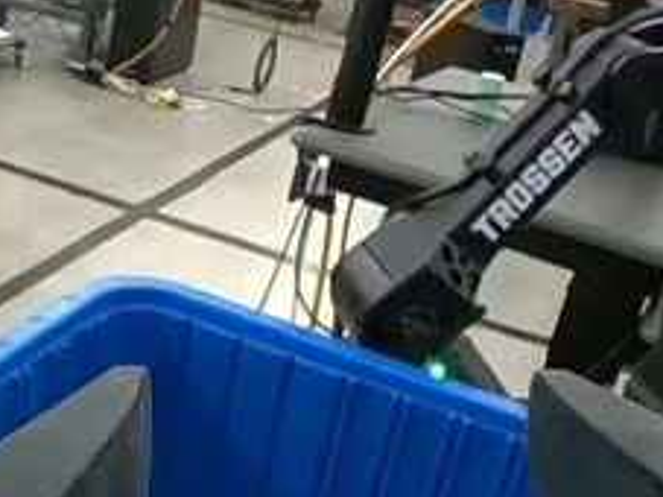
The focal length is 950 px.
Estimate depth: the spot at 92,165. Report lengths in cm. 335.3cm
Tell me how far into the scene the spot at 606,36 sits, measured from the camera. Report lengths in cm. 55.6cm
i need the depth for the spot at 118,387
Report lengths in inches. 3.8in
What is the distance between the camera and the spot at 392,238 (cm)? 56.8cm
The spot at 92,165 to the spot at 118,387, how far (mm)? 3379mm
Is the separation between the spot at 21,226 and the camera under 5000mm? yes
